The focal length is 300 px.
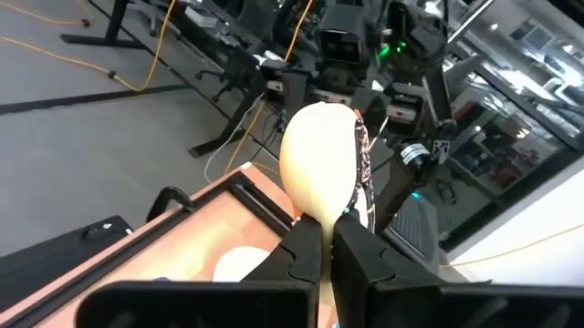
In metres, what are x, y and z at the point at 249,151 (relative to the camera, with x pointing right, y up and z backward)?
(-0.408, 0.141, -2.675)

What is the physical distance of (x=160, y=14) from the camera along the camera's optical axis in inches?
135.92

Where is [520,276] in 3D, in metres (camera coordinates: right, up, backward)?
(2.117, -1.025, -2.735)

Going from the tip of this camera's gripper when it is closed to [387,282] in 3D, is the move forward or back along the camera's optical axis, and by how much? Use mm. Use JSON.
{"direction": "back", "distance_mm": 54}

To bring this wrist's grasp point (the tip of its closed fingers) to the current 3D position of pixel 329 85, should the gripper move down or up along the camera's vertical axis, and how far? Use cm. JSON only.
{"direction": "up", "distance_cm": 10.9}

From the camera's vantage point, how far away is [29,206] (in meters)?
1.254

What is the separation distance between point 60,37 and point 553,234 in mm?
4453

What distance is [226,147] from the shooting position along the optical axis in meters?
2.526

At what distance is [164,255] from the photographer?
0.544 m

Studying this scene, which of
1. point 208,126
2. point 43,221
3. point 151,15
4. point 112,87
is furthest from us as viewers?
point 151,15

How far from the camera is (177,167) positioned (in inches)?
78.00

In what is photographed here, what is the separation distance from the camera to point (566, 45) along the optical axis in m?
2.737

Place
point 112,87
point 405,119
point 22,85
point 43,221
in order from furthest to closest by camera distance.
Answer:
point 112,87 > point 22,85 > point 43,221 > point 405,119

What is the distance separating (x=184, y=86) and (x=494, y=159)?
129.61 inches

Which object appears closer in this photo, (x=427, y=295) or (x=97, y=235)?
(x=427, y=295)

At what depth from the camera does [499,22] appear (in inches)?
115.28

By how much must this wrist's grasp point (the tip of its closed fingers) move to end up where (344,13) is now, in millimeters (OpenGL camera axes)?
(39, 170, -178)

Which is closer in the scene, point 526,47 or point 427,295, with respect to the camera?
point 427,295

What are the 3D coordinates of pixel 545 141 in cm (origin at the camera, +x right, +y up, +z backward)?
(248.5, 25.5, -289.6)

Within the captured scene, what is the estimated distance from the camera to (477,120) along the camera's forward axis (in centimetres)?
309.9

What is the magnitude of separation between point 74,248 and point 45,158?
0.973m

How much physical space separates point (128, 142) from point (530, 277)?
3524 millimetres

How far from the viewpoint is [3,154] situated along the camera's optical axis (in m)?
1.356

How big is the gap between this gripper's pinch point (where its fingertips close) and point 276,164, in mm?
2676

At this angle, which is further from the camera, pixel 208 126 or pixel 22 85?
pixel 208 126

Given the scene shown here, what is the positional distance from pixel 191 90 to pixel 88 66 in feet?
2.899

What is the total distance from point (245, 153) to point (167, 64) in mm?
1303
